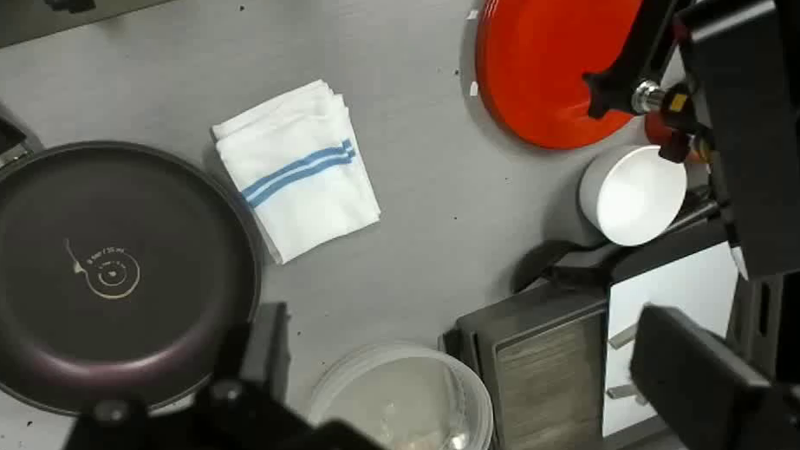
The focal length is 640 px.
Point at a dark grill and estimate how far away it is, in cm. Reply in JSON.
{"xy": [546, 375], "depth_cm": 84.9}
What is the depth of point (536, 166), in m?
0.80
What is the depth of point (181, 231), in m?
0.69
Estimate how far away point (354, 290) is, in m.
0.80
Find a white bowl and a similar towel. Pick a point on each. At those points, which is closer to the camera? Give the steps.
White bowl: at (634, 193), depth ≈ 79.9 cm
Similar towel: at (299, 172), depth ≈ 69.5 cm
Depths: 69.5 < 79.9
Closer to the camera: similar towel
